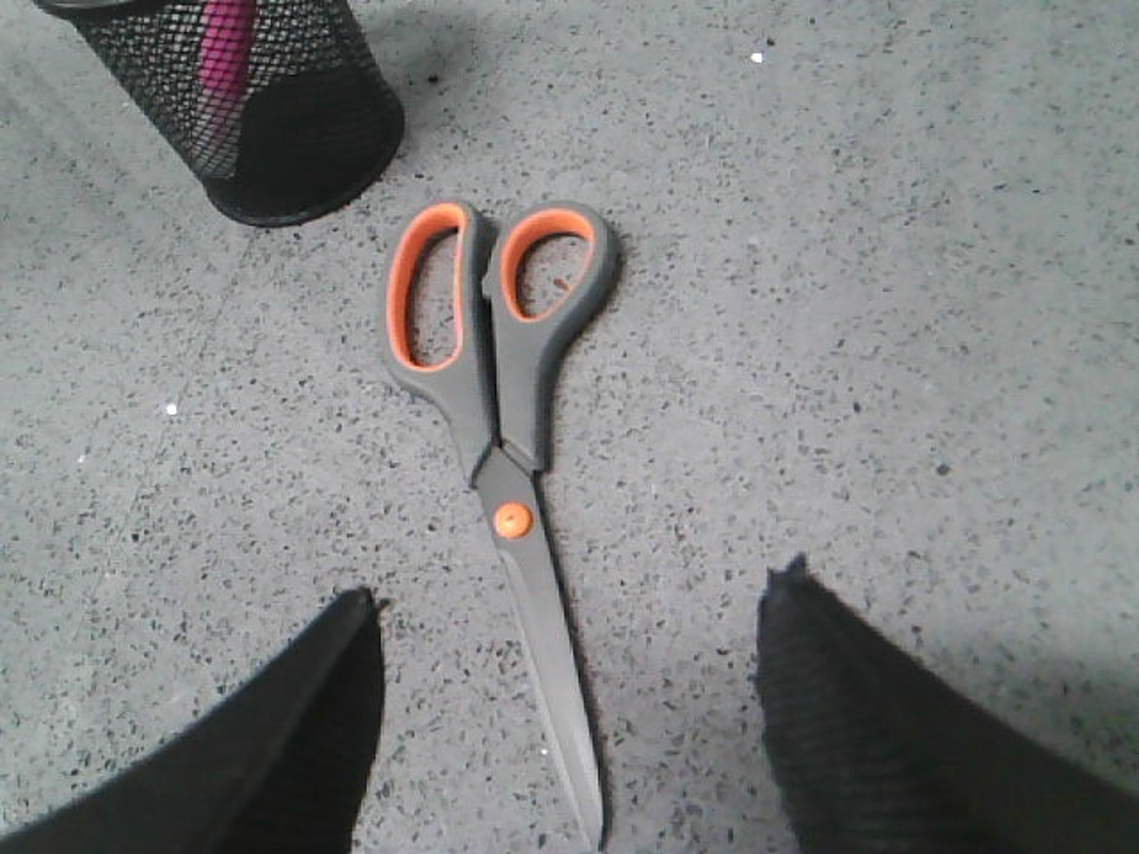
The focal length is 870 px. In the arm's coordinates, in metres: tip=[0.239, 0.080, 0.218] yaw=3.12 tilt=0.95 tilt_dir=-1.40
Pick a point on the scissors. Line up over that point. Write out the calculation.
Scissors: at (497, 427)
Spot straight below the gripper: (697, 776)
Error right in the picture ≈ -0.047 m
Error up in the picture ≈ 0.095 m
Picture right, in the arm's axes = (cos(yaw), sin(yaw)) = (cos(3.12), sin(3.12)) = (-1.000, 0.022)
Picture up, in the arm's axes = (-sin(yaw), cos(yaw)) = (-0.022, -1.000)
Move = error right * picture right + error up * picture up = -0.047 * (-1.000, 0.022) + 0.095 * (-0.022, -1.000) = (0.045, -0.096) m
Goal = tip + move = (0.239, 0.080) + (0.045, -0.096) = (0.284, -0.016) m
Distance to move = sqrt(0.045^2 + (-0.096)^2) = 0.106 m
Lined up already (within 0.02 m)? 0.106 >= 0.02, so no
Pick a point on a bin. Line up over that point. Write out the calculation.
Bin: at (267, 109)
Spot straight below the gripper: (697, 776)
Error right in the picture ≈ -0.117 m
Error up in the picture ≈ 0.210 m
Picture right, in the arm's axes = (cos(yaw), sin(yaw)) = (cos(3.12), sin(3.12)) = (-1.000, 0.022)
Picture up, in the arm's axes = (-sin(yaw), cos(yaw)) = (-0.022, -1.000)
Move = error right * picture right + error up * picture up = -0.117 * (-1.000, 0.022) + 0.210 * (-0.022, -1.000) = (0.112, -0.213) m
Goal = tip + move = (0.239, 0.080) + (0.112, -0.213) = (0.351, -0.133) m
Distance to move = sqrt(0.112^2 + (-0.213)^2) = 0.241 m
Lined up already (within 0.02 m)? 0.241 >= 0.02, so no
